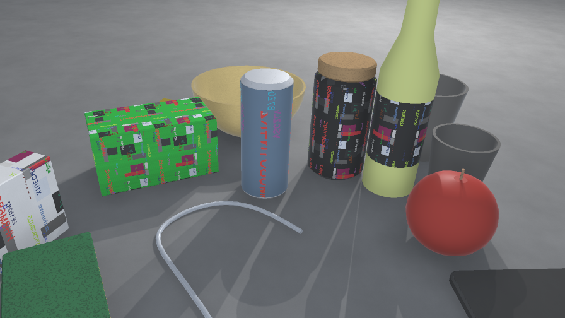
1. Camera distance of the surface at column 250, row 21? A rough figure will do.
1203mm.
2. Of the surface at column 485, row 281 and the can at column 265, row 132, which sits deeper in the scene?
The can at column 265, row 132.
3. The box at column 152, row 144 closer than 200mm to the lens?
No.
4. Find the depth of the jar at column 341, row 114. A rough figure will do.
463mm.
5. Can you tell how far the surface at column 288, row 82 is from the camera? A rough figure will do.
416mm.
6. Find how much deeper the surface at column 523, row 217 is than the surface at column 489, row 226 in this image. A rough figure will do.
95mm.
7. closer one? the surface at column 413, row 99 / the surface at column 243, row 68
The surface at column 413, row 99.
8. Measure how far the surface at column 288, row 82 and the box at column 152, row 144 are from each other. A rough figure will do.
163mm.
